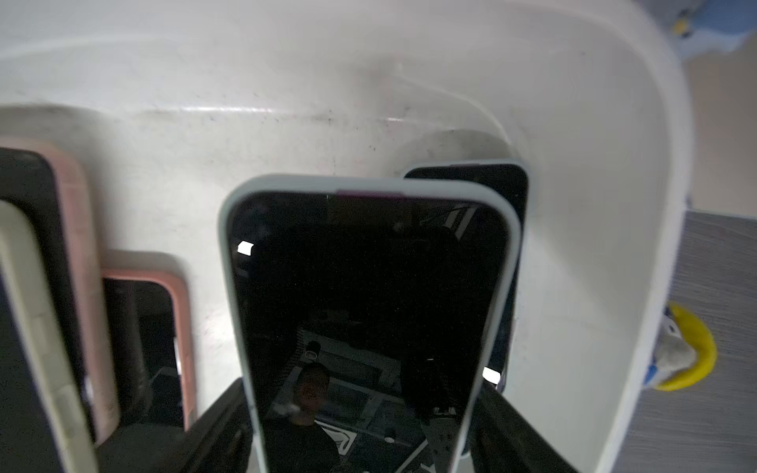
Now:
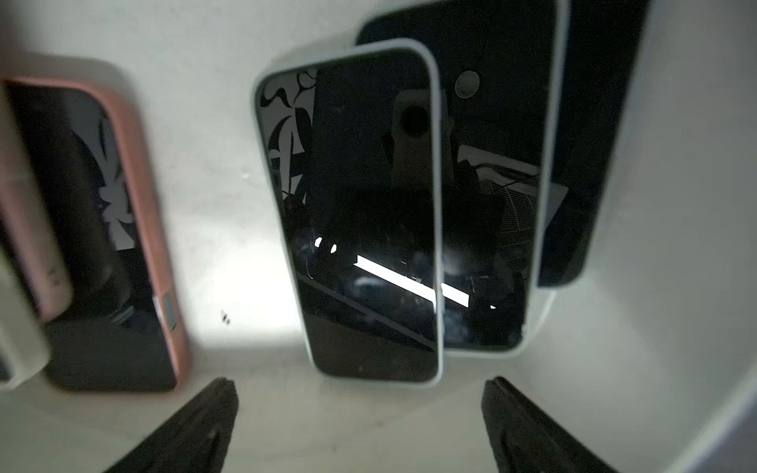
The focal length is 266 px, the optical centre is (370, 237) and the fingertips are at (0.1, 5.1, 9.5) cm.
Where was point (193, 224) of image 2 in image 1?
[217, 356]
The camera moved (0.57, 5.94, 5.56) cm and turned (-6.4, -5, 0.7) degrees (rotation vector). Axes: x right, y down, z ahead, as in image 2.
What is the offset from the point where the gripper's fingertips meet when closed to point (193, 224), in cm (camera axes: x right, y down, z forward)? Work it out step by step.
Same point in image 1: (217, 356)
Lens distortion: small, but non-square pixels can throw off triangulation
Estimated depth: about 13.2 cm
Right of the camera = (x - centre x) * depth / focal length = (193 - 370) * 13.2 / 266 = -8.8 cm
Down from the camera = (y - centre y) * depth / focal length = (224 - 237) * 13.2 / 266 = -0.6 cm
From the fingertips = (right, down, depth) - fingertips = (-8.8, -0.6, 13.2) - (0.1, 5.1, 9.5) = (-8.9, -5.7, 3.7) cm
Between the fingers? no
